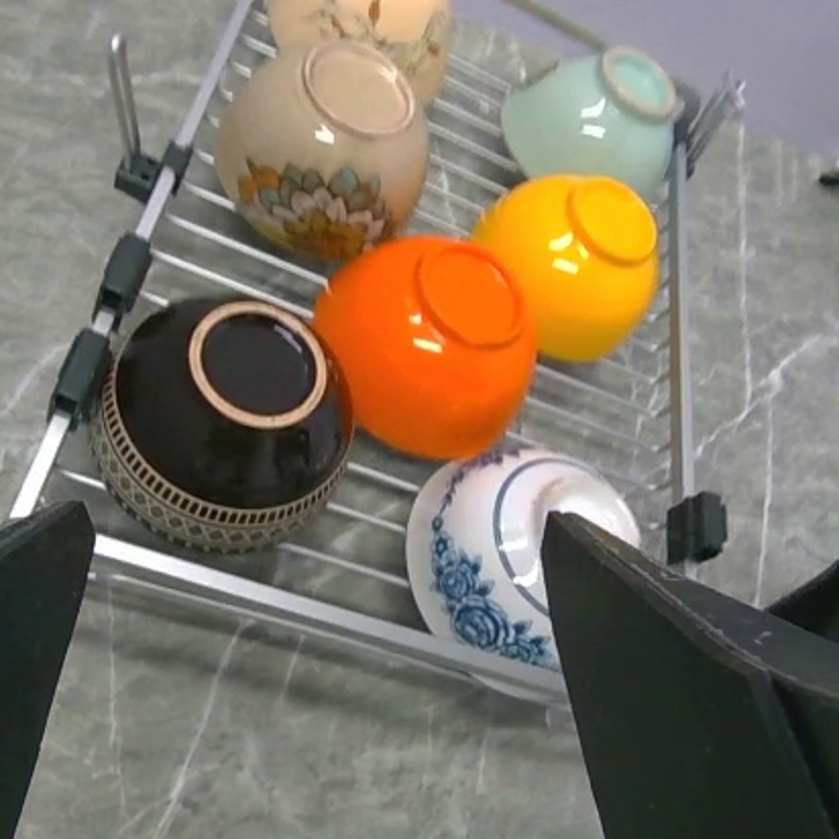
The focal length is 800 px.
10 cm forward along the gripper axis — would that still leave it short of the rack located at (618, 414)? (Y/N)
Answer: Y.
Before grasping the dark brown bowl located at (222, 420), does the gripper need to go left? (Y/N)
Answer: Y.
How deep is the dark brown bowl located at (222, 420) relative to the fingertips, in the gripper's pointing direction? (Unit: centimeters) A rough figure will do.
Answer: About 10 cm.
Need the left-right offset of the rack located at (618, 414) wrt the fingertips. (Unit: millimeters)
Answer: 176 mm to the right.
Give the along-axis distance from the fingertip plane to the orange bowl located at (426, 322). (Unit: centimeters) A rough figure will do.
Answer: About 18 cm.
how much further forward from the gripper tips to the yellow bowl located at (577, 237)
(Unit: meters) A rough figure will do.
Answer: About 0.26 m.
